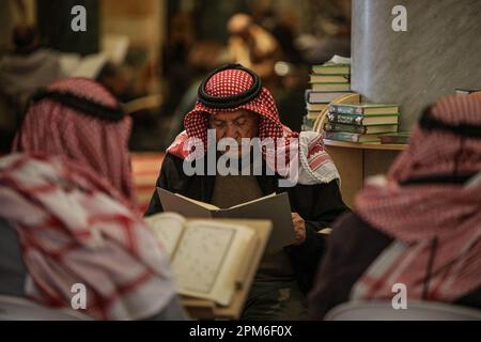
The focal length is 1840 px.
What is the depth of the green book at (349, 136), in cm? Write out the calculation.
Edge pixels: (324, 136), (380, 139)
Actual size ≈ 33.1 cm
Apparent size = sqrt((380 - 324)^2 + (139 - 136)^2) = 56 px
Depth = focal length * actual size / apparent size = 1840 * 33.1 / 56 = 1087.6 cm
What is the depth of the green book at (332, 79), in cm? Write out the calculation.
Edge pixels: (309, 78), (349, 78)
Actual size ≈ 25.5 cm
Apparent size = 349 - 309 = 40 px
Depth = focal length * actual size / apparent size = 1840 * 25.5 / 40 = 1173.0 cm
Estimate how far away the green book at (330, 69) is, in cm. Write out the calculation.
Edge pixels: (311, 69), (350, 69)
Actual size ≈ 25.0 cm
Apparent size = 350 - 311 = 39 px
Depth = focal length * actual size / apparent size = 1840 * 25.0 / 39 = 1179.5 cm
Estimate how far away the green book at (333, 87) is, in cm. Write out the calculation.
Edge pixels: (311, 87), (350, 87)
Actual size ≈ 24.9 cm
Apparent size = 350 - 311 = 39 px
Depth = focal length * actual size / apparent size = 1840 * 24.9 / 39 = 1174.8 cm
